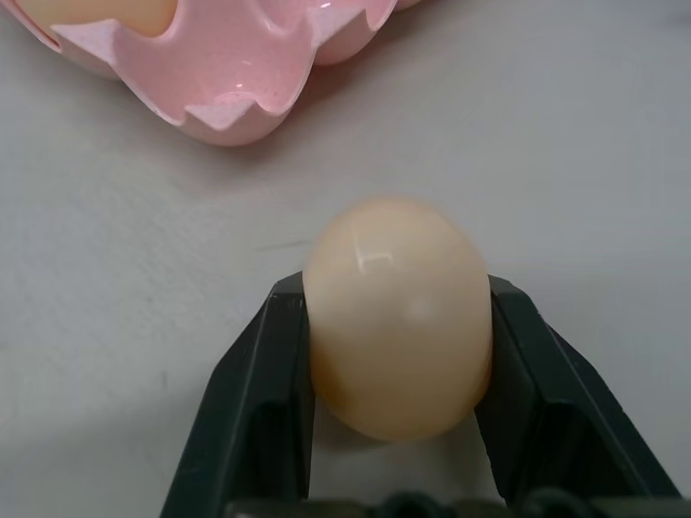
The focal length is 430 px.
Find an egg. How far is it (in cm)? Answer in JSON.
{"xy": [396, 281], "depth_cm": 7.2}
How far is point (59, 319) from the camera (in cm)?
9.5
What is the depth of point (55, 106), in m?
0.13
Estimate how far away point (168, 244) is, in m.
0.11
